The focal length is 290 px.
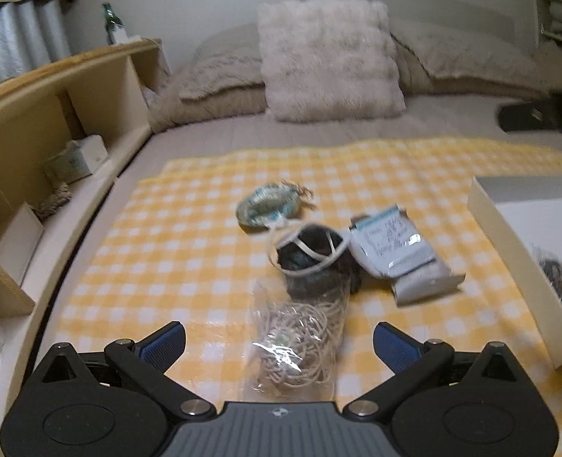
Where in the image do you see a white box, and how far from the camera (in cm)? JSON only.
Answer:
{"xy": [509, 262], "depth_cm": 25.6}

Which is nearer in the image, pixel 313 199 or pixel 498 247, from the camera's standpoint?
pixel 498 247

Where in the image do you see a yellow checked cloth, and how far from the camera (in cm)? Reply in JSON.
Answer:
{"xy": [189, 254], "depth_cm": 34.6}

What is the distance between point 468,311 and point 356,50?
24.43 inches

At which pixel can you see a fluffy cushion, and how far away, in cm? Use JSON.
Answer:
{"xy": [330, 55], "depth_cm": 58.9}

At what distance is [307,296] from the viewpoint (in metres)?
0.24

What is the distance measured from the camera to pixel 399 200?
39.2cm

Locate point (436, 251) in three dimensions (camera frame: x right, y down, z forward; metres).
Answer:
(0.188, 0.023, 0.307)

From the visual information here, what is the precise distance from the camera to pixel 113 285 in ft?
1.01

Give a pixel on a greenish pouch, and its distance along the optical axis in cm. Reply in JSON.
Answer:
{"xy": [269, 206], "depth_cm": 36.1}

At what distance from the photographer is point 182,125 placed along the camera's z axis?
0.77m

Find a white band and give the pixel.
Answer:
[305,272]

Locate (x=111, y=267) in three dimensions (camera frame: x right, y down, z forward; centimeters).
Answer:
(-22.7, 4.8, 33.2)

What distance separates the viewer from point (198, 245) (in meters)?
0.36

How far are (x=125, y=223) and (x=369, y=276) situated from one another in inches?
14.63

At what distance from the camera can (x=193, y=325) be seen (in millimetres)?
259

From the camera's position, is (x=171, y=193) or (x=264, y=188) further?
(x=171, y=193)

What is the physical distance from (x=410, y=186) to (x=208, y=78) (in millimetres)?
609

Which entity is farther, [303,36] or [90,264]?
[303,36]

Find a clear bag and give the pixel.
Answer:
[559, 285]

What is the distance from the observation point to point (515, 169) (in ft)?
1.33

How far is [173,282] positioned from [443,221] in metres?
0.36

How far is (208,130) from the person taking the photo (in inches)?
27.97
